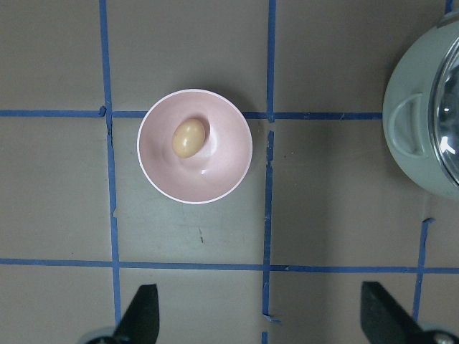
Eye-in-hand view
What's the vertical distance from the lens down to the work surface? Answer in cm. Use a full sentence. The camera is 49.1 cm above the work surface.
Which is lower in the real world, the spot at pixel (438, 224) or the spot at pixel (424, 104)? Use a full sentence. Of the spot at pixel (438, 224) and the spot at pixel (424, 104), the spot at pixel (438, 224) is lower.
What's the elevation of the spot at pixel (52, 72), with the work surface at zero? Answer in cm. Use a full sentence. The spot at pixel (52, 72) is 0.0 cm above the work surface.
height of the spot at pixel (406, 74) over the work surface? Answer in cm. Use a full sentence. Relative to the work surface, the height of the spot at pixel (406, 74) is 7.6 cm.
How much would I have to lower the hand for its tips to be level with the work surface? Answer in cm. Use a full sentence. The fingertips are 34.3 cm off the work surface.
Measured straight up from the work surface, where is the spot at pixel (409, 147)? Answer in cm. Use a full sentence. Relative to the work surface, the height of the spot at pixel (409, 147) is 10.9 cm.
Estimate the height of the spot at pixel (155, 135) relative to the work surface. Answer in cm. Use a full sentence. Measured up from the work surface, the spot at pixel (155, 135) is at 3.4 cm.
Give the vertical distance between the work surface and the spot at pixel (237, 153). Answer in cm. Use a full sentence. Measured up from the work surface, the spot at pixel (237, 153) is at 4.4 cm.
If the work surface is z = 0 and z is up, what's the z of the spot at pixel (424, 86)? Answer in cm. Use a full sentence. The spot at pixel (424, 86) is 11.9 cm above the work surface.
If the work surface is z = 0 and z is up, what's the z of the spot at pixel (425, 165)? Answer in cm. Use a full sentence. The spot at pixel (425, 165) is 11.4 cm above the work surface.
